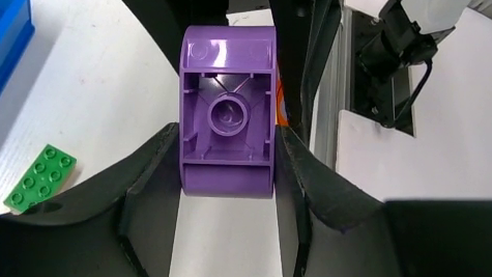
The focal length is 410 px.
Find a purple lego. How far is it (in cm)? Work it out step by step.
Pixel: (228, 61)
Opposite edges: (228, 27), (228, 195)
Size in pixels = 195 - 27 = 168 px
True size: about 5.8 cm
Depth = focal length * true size / size in pixels = 410 * 5.8 / 168 = 14.2 cm
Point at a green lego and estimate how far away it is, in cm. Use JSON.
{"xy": [45, 177], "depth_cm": 37.4}
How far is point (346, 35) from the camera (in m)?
0.65
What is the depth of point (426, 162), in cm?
59.2
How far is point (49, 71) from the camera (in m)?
0.45
